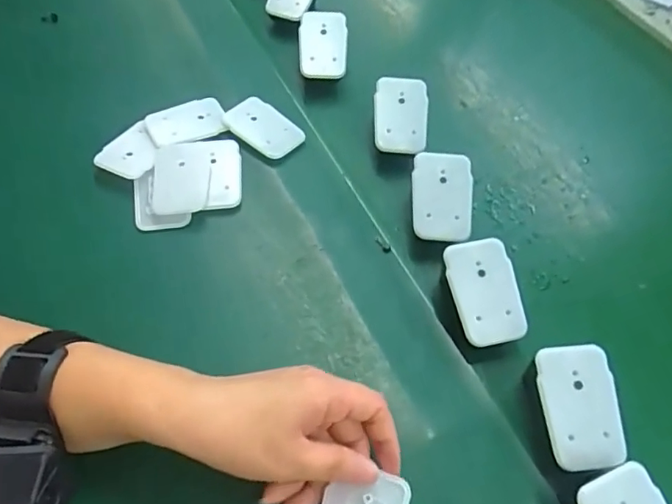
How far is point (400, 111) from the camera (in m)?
0.446
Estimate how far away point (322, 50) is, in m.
0.492
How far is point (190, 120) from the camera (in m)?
0.449
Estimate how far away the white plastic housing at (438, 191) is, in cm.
40.4
